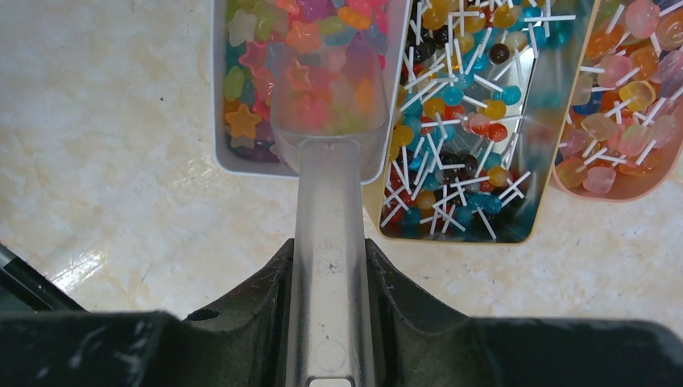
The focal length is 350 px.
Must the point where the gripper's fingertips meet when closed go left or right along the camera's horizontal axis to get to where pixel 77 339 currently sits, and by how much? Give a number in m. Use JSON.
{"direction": "left", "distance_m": 0.021}

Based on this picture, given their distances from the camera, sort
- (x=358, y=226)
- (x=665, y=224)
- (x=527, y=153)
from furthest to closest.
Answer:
(x=665, y=224)
(x=527, y=153)
(x=358, y=226)

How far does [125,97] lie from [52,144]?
61mm

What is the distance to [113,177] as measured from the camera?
9.72 inches

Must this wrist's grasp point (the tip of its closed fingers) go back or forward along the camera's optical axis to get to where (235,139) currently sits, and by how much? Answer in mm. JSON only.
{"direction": "forward", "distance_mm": 79}

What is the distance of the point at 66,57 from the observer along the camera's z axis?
221 millimetres

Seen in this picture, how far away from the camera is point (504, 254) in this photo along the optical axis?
307 millimetres

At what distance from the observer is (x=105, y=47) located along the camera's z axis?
0.222 meters

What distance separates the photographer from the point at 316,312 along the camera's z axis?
10.1cm

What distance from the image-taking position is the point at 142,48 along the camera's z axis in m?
0.225

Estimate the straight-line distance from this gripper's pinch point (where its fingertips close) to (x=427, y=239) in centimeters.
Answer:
11.2

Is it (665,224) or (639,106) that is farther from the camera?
(665,224)

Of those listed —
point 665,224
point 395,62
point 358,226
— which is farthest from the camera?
point 665,224

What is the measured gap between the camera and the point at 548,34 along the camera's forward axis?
9.17 inches

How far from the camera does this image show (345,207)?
0.390 feet

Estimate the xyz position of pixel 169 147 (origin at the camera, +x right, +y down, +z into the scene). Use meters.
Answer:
(-0.122, -0.034, 0.246)

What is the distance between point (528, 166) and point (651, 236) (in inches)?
7.04

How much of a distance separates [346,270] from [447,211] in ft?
0.575

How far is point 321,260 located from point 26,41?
0.812ft

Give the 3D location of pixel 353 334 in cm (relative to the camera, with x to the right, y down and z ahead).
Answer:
(0.3, 3.9, 9.8)

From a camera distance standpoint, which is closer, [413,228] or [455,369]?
[455,369]

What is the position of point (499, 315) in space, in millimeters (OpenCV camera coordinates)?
(149, 113, 327)

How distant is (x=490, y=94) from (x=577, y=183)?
0.094 m

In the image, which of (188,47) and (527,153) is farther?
(527,153)

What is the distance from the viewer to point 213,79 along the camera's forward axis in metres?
0.179

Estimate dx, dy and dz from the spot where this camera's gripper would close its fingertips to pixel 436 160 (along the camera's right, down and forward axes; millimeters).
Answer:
(70, -45, 94)

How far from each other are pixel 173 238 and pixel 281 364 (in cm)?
21.7
